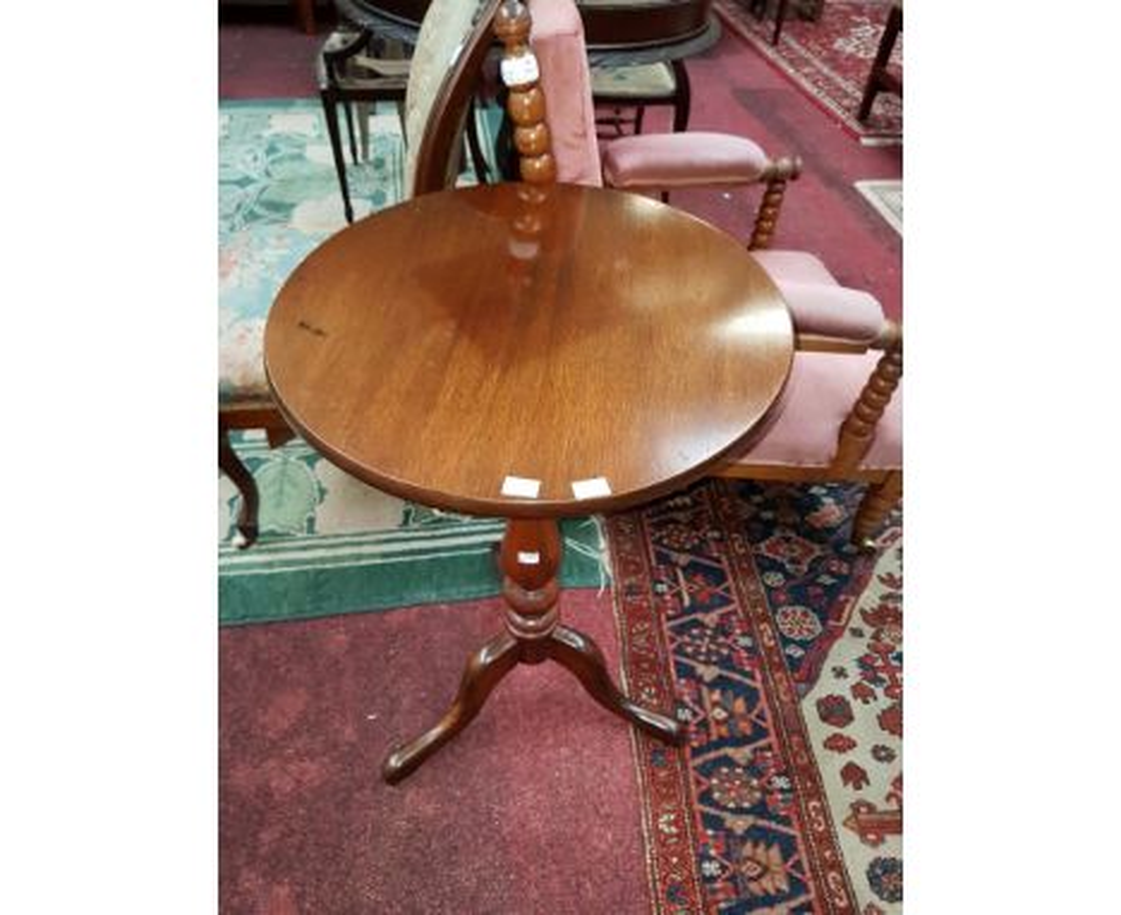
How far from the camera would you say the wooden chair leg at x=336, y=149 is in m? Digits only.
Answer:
2.5
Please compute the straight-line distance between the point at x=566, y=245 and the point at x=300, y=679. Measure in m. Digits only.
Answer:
0.8
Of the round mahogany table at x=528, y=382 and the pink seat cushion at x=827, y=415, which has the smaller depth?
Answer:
round mahogany table
